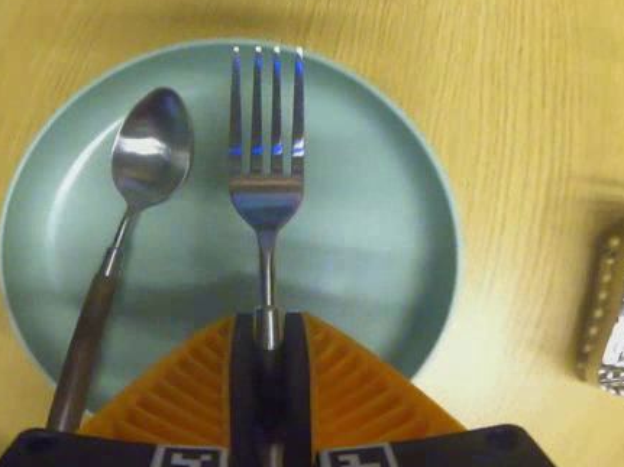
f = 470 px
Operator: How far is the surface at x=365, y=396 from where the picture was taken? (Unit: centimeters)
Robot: I'd say 11.0 cm.
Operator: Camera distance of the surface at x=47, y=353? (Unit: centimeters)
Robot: That's 18.9 cm.
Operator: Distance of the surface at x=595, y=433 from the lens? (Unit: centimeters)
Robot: The camera is 20.8 cm from the surface at x=595, y=433.
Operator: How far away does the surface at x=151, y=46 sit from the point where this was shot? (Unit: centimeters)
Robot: Estimated at 23.0 cm.
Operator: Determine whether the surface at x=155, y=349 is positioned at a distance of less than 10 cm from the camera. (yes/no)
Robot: no
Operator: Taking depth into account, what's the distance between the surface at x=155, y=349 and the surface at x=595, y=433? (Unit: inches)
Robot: About 9.4 in, straight-line.
